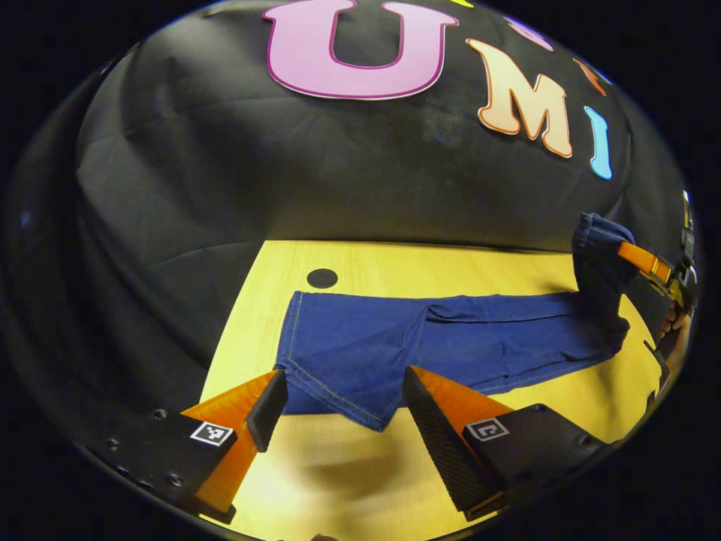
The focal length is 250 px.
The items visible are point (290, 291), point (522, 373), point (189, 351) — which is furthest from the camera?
point (189, 351)

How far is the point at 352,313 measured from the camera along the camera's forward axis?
0.348 metres

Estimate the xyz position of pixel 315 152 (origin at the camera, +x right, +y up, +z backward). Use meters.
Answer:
(-0.073, 0.231, -0.362)

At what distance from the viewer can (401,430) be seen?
20.6cm

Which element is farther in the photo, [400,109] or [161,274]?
[161,274]

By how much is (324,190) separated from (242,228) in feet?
0.647

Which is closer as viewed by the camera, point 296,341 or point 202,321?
point 296,341

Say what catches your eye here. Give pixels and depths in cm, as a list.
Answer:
- jeans (419,346): 29.4 cm

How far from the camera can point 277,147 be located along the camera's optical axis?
13.67 inches

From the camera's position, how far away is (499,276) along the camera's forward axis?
439mm

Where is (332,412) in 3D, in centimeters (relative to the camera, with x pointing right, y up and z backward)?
(-2.8, -17.9, -22.1)

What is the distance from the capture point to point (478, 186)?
409 millimetres

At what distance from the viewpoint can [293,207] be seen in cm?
44.1

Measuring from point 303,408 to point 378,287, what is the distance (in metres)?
0.250

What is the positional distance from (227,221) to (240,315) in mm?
241

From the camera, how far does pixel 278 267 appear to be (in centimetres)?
43.7

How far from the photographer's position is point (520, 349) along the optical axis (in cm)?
27.3

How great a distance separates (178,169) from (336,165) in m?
0.306
